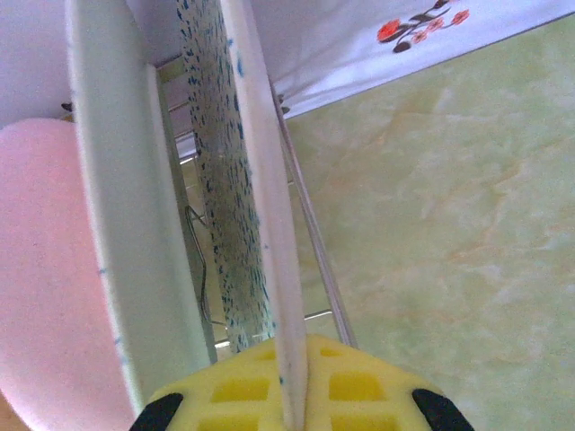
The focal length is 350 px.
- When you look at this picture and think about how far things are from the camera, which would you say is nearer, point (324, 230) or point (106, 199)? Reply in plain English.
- Closer: point (106, 199)
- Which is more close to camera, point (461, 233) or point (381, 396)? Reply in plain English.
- Should be point (381, 396).
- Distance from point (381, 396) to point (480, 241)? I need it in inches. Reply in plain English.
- Close to 9.3 inches.
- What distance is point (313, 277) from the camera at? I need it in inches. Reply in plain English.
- I'd say 11.5 inches.
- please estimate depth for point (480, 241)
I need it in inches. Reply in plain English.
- Around 10.4 inches.
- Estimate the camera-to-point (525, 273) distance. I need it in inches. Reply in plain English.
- Approximately 9.8 inches.
